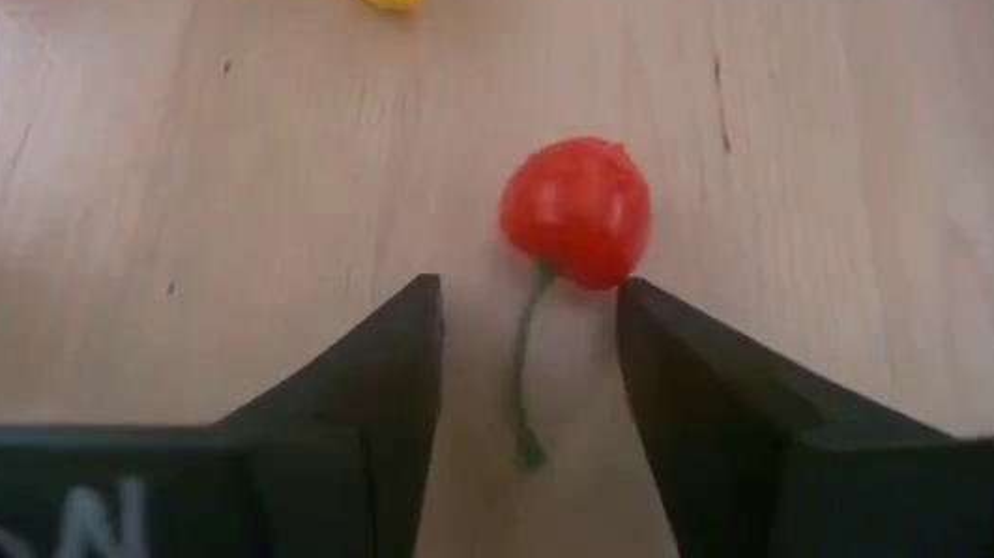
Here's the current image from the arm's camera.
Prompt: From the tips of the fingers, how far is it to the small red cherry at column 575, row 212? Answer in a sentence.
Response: Distance from the claw tips to the small red cherry at column 575, row 212 is estimated at 2.4cm.

